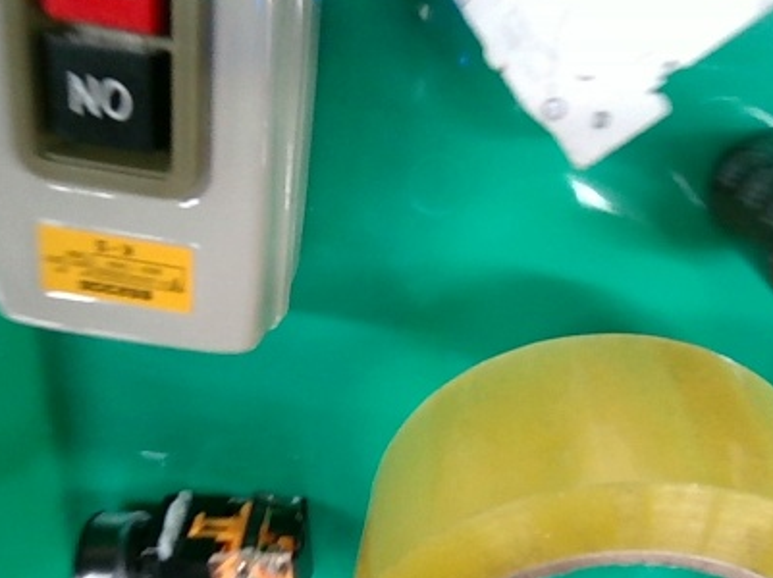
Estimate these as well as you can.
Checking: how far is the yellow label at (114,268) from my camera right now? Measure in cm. It's about 14.8 cm away.
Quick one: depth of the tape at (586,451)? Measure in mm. 114 mm from the camera.
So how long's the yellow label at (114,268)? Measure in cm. About 3.0 cm, I think.
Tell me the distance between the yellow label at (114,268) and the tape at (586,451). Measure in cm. Roughly 9.9 cm.
